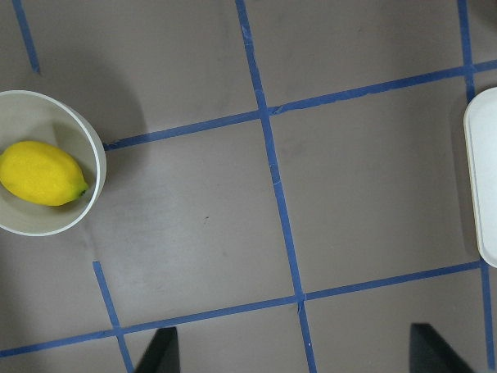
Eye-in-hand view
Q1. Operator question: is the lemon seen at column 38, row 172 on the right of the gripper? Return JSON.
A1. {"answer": false}

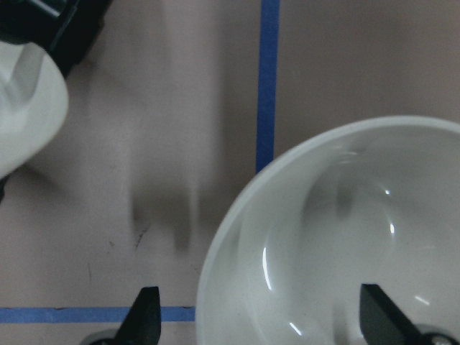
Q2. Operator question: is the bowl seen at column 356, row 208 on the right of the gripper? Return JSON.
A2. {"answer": true}

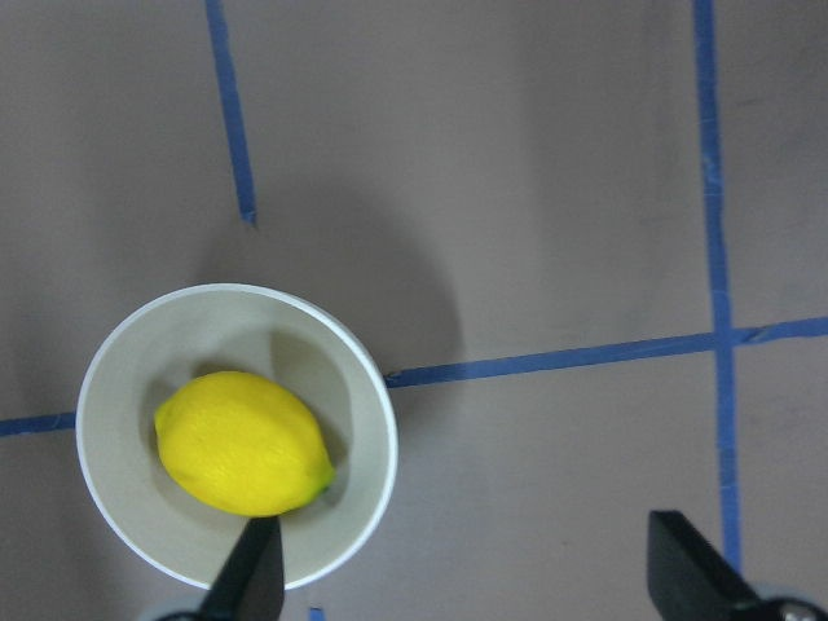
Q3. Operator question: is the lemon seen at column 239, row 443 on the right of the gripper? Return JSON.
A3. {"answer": false}

